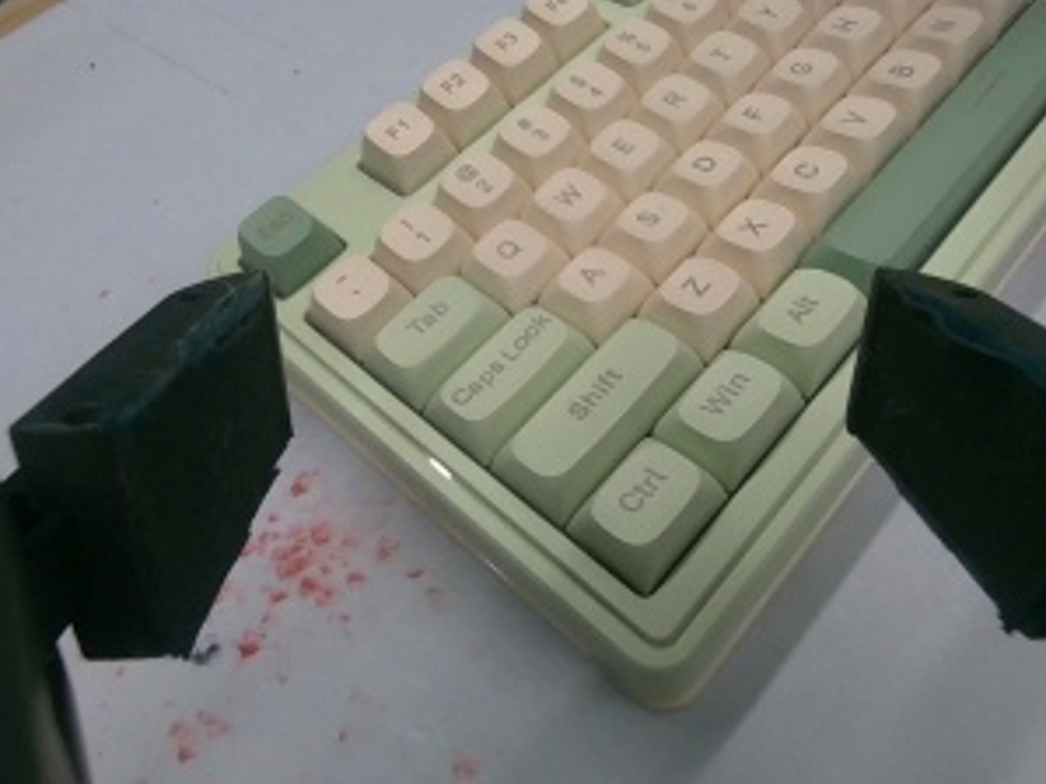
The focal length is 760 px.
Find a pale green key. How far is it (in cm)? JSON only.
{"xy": [638, 526], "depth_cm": 12.3}
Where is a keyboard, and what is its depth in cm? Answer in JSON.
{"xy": [739, 124], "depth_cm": 16.9}
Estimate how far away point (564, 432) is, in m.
0.13
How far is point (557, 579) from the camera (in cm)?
12.8
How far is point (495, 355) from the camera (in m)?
0.15
